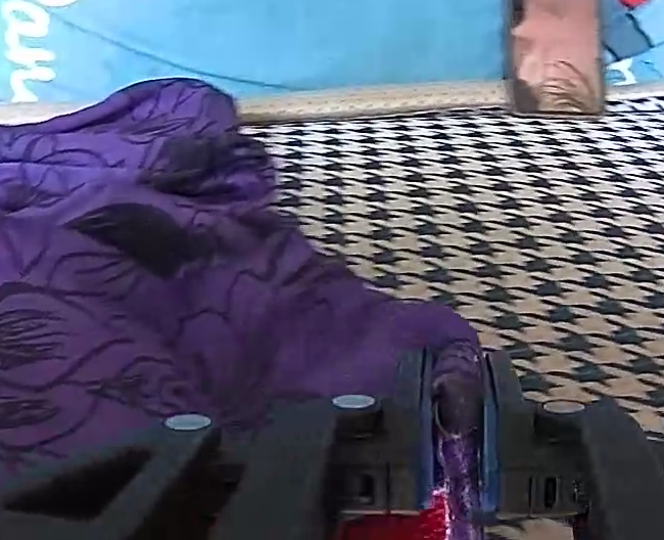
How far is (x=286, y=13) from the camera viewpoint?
1.878ft

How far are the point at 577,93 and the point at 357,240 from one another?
0.851 ft

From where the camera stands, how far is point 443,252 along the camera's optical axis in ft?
1.25

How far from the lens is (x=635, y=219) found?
395 millimetres

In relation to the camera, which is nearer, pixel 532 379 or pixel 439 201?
pixel 532 379

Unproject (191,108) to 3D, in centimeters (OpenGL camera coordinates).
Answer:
(-8.5, 9.4, -44.3)

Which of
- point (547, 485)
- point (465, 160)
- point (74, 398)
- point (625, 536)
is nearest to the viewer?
point (625, 536)

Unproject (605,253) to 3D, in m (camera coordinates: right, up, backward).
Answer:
(0.136, 0.007, -0.365)

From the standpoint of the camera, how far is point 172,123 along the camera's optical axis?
431mm

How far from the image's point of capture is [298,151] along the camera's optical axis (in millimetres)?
496

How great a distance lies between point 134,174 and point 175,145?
0.03 meters

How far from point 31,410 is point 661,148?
42.2cm

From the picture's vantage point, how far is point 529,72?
55.4cm

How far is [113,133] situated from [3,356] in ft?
0.60

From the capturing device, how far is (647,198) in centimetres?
41.3

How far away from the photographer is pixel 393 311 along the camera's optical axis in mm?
291

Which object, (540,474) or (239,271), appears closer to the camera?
(540,474)
